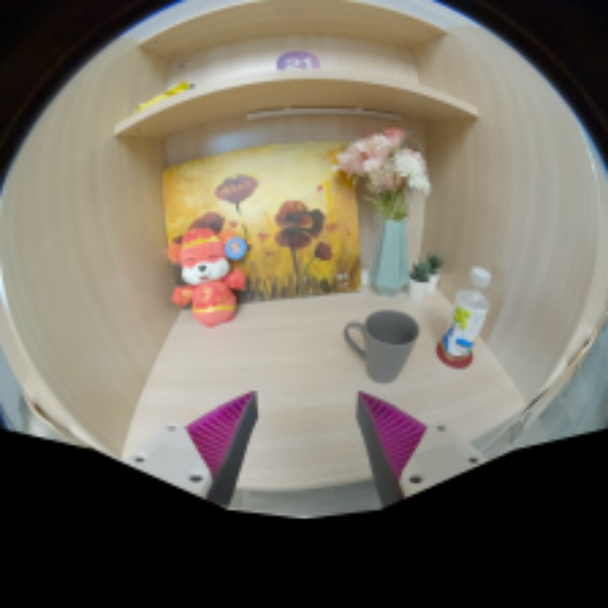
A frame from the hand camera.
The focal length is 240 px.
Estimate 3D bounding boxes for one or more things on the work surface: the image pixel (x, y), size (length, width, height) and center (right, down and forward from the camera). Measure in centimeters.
gray mug: [392, 335]; [11.1, 9.2, 10.5]; [13.0, 8.0, 37.0] cm

